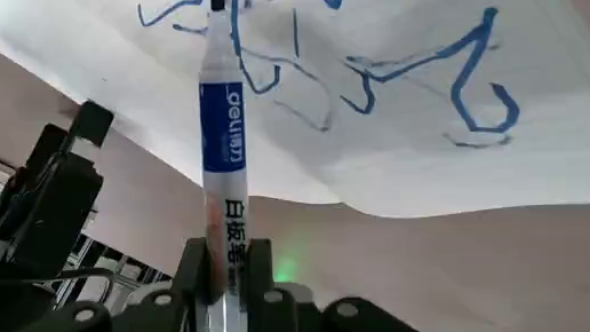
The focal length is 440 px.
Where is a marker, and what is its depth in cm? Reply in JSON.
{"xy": [221, 77], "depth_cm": 13.0}
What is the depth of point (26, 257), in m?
0.228
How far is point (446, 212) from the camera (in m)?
0.204
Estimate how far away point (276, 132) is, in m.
0.208
